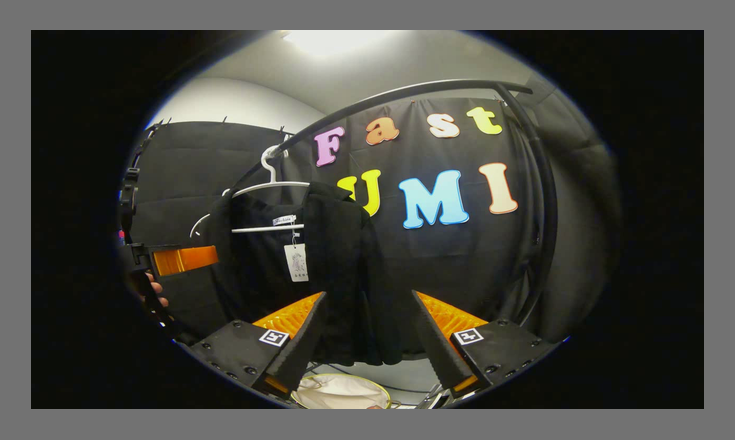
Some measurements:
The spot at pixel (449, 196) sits 780mm from the camera.
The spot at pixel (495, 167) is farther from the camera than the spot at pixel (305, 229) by 353mm.
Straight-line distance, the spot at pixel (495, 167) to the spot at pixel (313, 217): 891mm.
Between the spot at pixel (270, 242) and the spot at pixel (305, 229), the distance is 101mm.
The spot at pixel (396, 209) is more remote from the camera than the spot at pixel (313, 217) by 619mm.
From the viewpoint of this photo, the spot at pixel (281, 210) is 333mm away.
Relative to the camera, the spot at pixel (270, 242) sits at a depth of 312mm.
